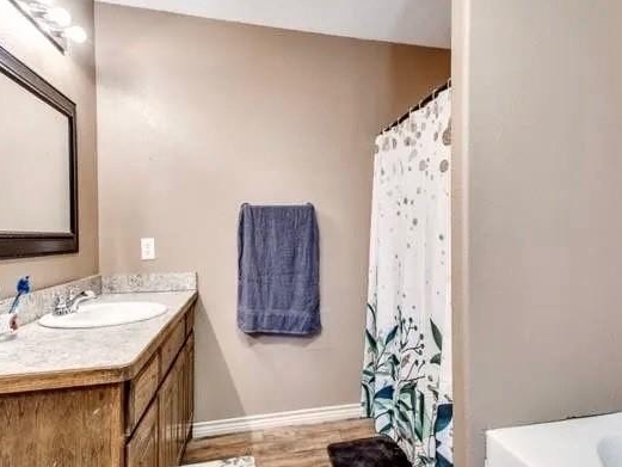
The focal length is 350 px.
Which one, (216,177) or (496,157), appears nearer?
(496,157)

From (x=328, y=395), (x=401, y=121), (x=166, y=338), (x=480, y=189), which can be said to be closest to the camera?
(x=480, y=189)

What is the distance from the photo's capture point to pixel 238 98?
212 centimetres

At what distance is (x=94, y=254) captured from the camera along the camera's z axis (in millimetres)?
1923

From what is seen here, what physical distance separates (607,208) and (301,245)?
1.43m

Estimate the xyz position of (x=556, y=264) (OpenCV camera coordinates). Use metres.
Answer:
(0.74, 0.09, 1.01)

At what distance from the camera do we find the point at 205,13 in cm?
206

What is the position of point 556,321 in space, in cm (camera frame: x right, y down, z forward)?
(74, 27, 101)

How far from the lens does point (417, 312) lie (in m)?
1.58

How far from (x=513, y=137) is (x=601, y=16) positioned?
1.59 ft

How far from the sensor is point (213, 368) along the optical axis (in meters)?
2.06

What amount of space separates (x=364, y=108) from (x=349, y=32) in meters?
0.46

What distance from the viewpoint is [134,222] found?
78.7 inches

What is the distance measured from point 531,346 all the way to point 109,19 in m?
2.54

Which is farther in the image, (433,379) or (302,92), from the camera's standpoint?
(302,92)

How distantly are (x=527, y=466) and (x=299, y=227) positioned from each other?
153 centimetres

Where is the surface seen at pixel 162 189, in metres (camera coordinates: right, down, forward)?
(-0.85, -0.25, 2.03)

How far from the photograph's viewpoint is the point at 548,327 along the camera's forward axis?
3.29 ft

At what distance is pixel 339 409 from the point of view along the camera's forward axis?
218 cm

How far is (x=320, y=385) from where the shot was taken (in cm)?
217

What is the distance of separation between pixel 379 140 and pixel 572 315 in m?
1.40

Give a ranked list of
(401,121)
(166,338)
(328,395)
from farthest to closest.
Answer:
(328,395), (401,121), (166,338)

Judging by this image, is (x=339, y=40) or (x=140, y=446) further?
(x=339, y=40)
